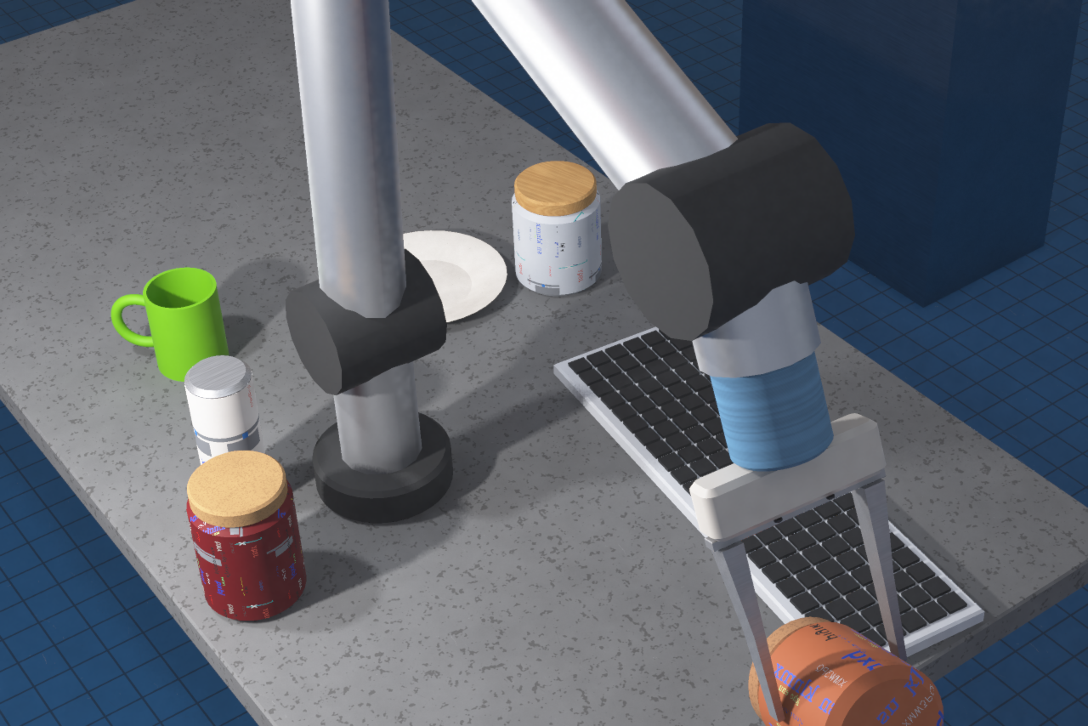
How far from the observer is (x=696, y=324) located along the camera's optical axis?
0.941 metres

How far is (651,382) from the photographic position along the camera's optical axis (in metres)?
1.613

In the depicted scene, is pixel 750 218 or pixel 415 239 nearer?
pixel 750 218

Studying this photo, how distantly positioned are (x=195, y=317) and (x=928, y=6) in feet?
5.097

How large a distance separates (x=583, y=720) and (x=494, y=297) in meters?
0.510

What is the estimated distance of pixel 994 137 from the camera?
9.746 feet

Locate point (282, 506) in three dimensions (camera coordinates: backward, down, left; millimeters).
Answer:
(-1384, 108, 196)

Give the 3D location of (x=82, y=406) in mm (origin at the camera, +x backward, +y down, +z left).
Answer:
(-1643, 39, 412)

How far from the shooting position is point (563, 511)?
151.2 centimetres

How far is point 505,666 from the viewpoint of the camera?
1380mm

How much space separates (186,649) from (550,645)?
1.262m

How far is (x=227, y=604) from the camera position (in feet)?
4.633

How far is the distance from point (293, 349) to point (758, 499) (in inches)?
31.06

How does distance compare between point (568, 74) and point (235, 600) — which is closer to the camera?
point (568, 74)

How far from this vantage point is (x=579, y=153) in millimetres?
3525

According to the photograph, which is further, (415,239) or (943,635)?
(415,239)

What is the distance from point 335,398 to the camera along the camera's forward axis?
1477 millimetres
